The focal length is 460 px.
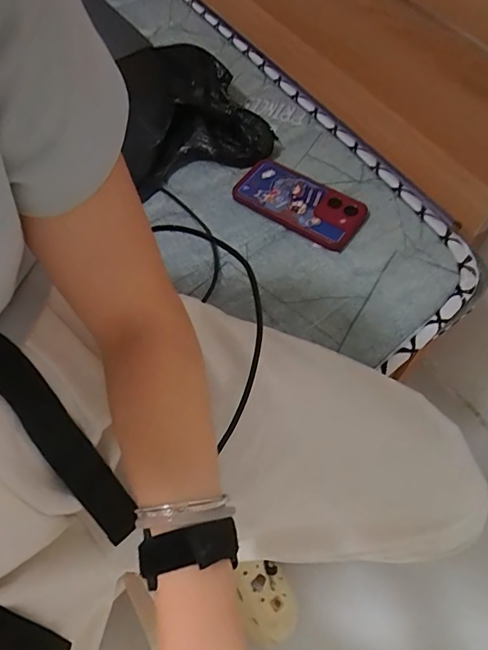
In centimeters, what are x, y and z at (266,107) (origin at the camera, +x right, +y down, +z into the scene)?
(3.3, -32.2, 67.8)

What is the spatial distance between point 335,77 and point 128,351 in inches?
19.45

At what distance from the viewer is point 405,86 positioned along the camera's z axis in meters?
0.675

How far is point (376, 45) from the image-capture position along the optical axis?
66.2 cm

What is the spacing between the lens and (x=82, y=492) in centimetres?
35.1

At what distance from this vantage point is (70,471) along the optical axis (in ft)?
1.124

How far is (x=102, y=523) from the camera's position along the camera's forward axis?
365 mm

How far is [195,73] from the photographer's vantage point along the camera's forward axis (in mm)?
645

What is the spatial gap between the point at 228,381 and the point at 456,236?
35.4 centimetres

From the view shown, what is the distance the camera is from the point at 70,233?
23.7 centimetres

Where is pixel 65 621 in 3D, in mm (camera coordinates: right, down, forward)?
(-144, 239, 368)

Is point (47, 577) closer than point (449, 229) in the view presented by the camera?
Yes

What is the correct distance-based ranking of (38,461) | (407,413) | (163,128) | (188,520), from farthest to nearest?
(163,128) → (407,413) → (38,461) → (188,520)

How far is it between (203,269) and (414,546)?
1.195ft

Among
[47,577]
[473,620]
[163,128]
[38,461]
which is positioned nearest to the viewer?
[38,461]

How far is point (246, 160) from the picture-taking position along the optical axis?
24.86 inches

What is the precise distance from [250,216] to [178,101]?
0.642ft

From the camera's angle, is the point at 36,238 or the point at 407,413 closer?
the point at 36,238

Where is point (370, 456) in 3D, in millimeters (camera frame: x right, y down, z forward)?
(107, 111, 388)

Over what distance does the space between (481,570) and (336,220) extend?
61.9cm

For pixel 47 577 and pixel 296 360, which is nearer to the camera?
pixel 47 577

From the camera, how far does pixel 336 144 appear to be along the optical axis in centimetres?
65.1

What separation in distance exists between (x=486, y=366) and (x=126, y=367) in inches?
29.17
